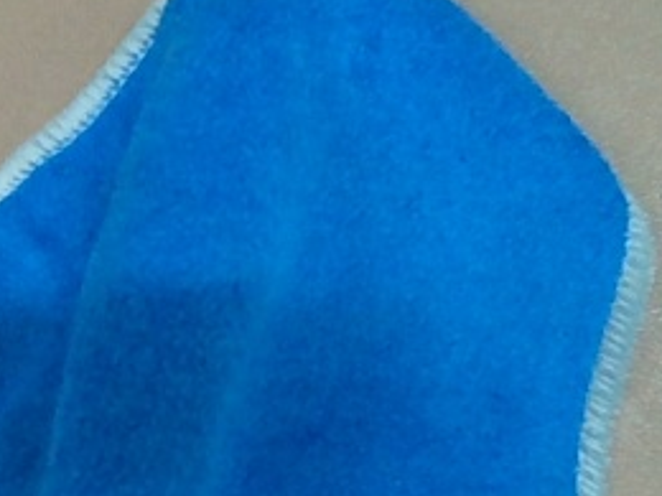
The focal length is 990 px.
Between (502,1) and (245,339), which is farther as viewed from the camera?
(502,1)

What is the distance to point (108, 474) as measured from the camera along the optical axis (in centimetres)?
14.5

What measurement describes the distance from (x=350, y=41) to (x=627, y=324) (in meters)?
0.074

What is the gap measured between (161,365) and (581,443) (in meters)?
0.083

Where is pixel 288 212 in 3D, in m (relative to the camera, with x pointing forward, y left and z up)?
(0.177, 0.008, 0.006)

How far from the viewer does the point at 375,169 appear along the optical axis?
0.604 feet

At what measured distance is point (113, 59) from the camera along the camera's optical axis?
7.66 inches

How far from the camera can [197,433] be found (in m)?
0.155

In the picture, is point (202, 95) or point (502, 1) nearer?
point (202, 95)

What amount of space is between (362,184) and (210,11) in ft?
0.142

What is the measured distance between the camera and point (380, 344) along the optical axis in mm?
181

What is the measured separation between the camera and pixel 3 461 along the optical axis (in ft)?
0.564

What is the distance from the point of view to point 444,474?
181mm

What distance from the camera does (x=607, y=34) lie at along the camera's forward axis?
8.07 inches

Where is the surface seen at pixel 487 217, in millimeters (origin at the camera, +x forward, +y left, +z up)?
(188, -27, 5)

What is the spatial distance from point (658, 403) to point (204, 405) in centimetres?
9.2

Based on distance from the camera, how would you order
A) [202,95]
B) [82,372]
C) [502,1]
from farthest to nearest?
[502,1] > [202,95] > [82,372]

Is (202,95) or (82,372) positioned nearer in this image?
(82,372)

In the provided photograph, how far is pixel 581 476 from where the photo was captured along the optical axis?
19.3 cm

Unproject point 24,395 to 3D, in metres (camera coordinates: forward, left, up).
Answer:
(0.178, 0.058, -0.028)

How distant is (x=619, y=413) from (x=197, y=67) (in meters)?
0.104

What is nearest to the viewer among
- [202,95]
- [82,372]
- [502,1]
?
[82,372]
